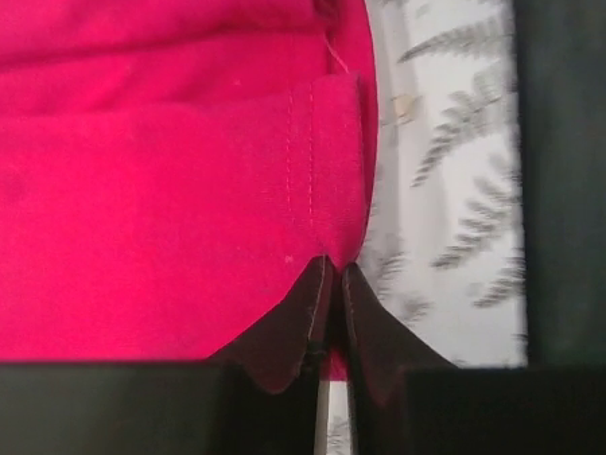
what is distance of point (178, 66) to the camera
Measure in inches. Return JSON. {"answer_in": 7.2}
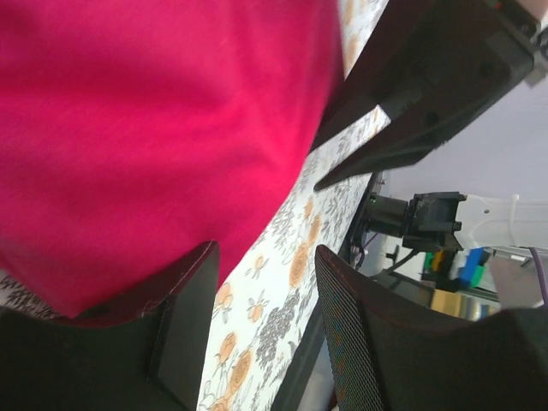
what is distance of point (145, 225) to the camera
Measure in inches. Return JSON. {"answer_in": 4.7}
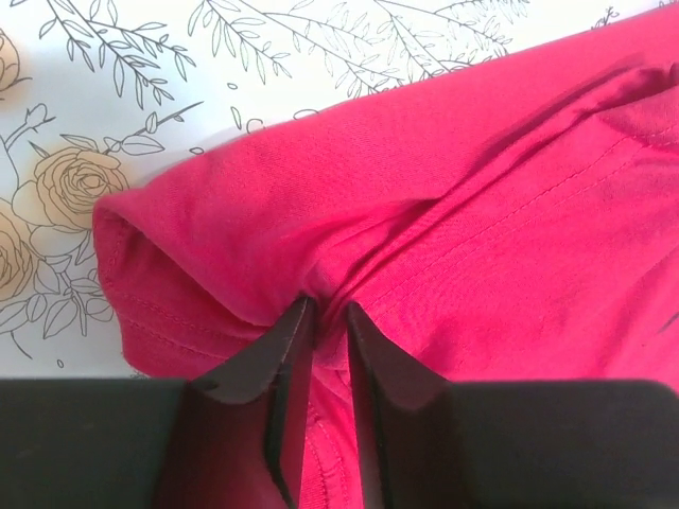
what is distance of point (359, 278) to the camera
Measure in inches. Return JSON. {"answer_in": 5.6}
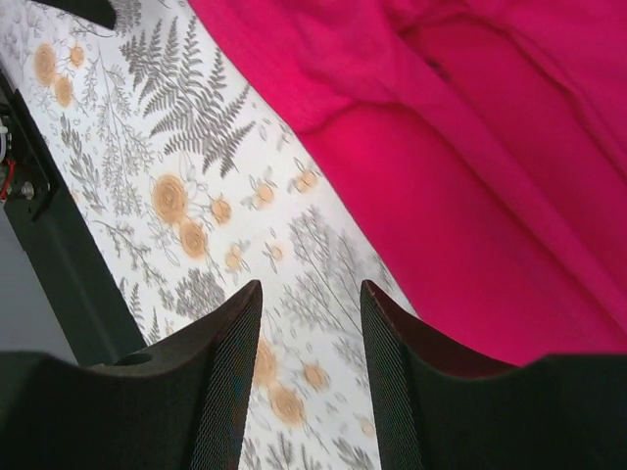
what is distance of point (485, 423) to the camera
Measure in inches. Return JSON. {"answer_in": 1.9}
